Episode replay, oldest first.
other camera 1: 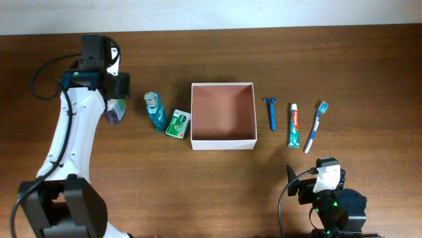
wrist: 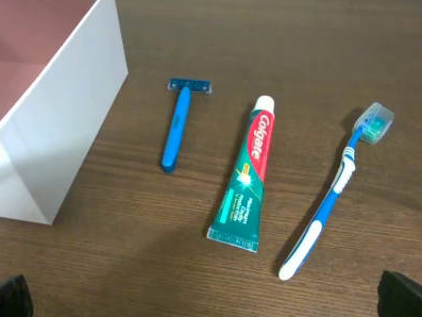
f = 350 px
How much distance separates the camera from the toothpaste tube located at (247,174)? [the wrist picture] 255mm
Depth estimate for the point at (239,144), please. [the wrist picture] 301mm
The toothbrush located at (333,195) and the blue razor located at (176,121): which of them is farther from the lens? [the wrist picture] the blue razor
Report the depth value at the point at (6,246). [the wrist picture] 230mm
